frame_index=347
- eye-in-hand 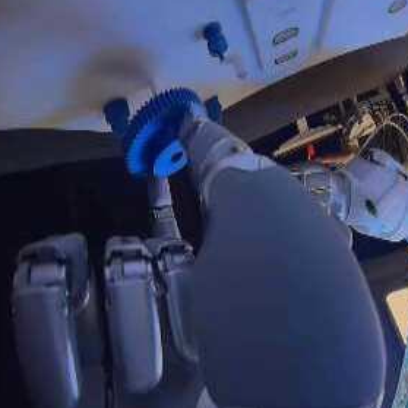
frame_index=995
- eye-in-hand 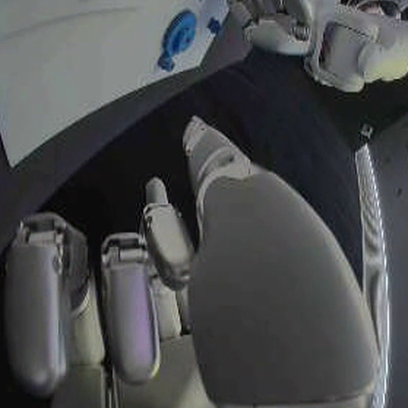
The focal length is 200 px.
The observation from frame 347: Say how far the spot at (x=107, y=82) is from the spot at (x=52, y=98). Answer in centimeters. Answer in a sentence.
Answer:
The actual distance between the spot at (x=107, y=82) and the spot at (x=52, y=98) is close to 4.1 centimeters.
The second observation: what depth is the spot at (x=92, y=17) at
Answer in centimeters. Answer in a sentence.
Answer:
The z-distance from the camera to the spot at (x=92, y=17) is 12.5 centimeters.
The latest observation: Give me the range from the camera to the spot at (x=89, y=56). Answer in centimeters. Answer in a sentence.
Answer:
The picture puts the spot at (x=89, y=56) at a depth of 15.5 centimeters.
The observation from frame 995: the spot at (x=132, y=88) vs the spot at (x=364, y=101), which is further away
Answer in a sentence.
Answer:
Given the spot at (x=132, y=88) and the spot at (x=364, y=101), the farther one from the lens is the spot at (x=364, y=101).
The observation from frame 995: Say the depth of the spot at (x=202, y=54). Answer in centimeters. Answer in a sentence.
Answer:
The spot at (x=202, y=54) is at a depth of 38.7 centimeters.
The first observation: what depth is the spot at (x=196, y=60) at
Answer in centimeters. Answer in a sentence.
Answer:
The depth of the spot at (x=196, y=60) is 15.0 centimeters.
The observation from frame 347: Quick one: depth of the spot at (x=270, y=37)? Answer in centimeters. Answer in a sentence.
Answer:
Judging by eye, the spot at (x=270, y=37) is 13.4 centimeters from the camera.
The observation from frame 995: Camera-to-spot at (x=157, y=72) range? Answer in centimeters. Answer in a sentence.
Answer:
Relative to the camera, the spot at (x=157, y=72) sits at a depth of 29.1 centimeters.
